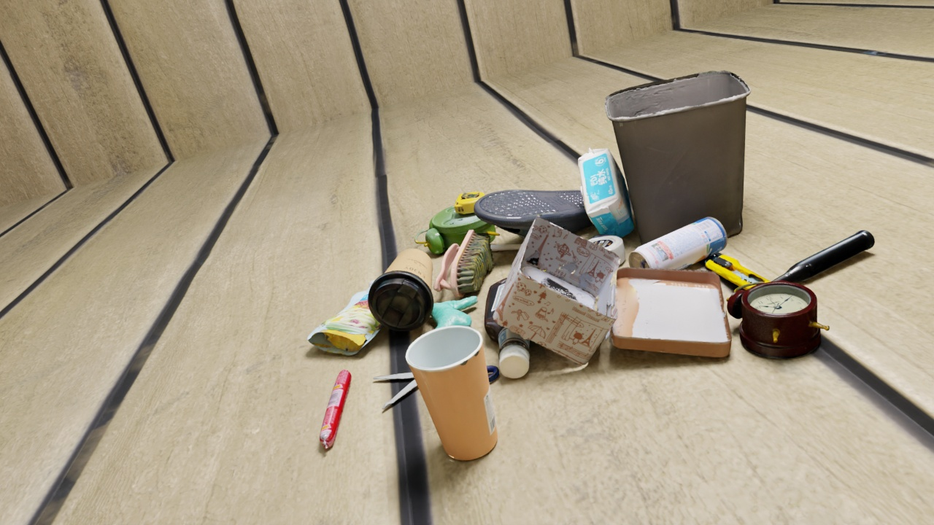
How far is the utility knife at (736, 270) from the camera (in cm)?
86.7
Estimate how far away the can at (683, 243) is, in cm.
94.0
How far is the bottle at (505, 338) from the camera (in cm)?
87.2
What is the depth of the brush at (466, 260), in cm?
105.2
